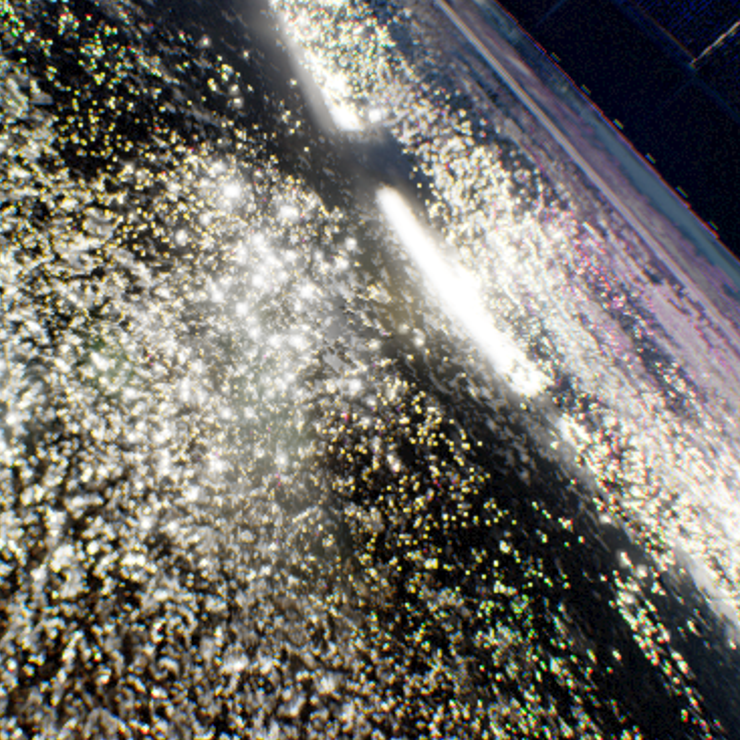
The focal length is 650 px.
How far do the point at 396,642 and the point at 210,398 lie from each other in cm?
42

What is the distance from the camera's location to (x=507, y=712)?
3.32 ft

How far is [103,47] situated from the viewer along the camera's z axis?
1.30 meters

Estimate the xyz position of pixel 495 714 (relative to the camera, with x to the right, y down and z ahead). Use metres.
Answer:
(0.17, 0.49, 0.99)

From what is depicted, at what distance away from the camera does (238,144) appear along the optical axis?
1479 millimetres

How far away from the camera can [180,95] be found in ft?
4.64

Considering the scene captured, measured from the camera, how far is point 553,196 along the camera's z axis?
3.87m

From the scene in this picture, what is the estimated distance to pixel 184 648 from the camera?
0.69 metres

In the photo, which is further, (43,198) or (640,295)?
(640,295)

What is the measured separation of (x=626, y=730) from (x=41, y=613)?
3.35 feet

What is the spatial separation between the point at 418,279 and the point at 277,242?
0.52m

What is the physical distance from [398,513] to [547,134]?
5057mm

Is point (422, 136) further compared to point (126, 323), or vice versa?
point (422, 136)

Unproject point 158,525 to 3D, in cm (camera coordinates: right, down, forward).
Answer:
(-25, 18, 75)

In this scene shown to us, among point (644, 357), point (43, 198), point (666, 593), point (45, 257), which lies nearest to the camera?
point (45, 257)

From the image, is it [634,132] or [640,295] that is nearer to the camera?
[640,295]

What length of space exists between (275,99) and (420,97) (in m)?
1.50

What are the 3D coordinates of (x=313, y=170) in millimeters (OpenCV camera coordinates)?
(-157, -538, 1697)

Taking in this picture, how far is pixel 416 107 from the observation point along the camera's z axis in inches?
116

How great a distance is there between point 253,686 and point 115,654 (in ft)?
0.55

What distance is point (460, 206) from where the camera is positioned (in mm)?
2447

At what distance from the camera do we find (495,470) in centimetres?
142

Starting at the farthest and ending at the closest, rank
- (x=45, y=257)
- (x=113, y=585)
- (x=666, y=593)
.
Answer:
(x=666, y=593) → (x=45, y=257) → (x=113, y=585)
